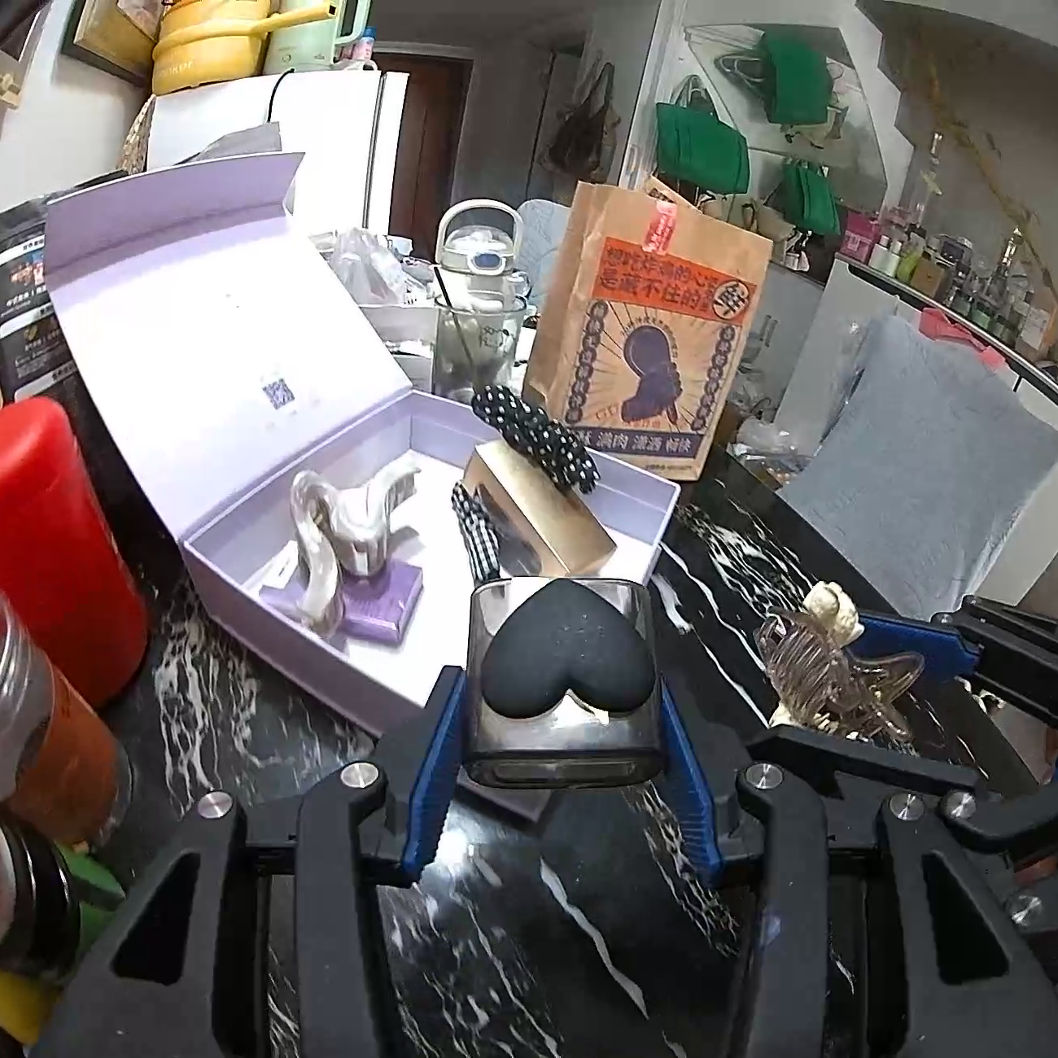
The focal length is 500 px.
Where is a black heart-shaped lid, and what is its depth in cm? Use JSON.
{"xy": [565, 640], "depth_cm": 10.0}
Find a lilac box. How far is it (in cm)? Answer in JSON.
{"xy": [230, 365], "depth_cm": 25.2}
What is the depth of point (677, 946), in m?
0.167
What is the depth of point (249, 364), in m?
0.263
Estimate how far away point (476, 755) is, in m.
0.095
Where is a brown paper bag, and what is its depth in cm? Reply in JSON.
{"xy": [650, 303], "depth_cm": 32.6}
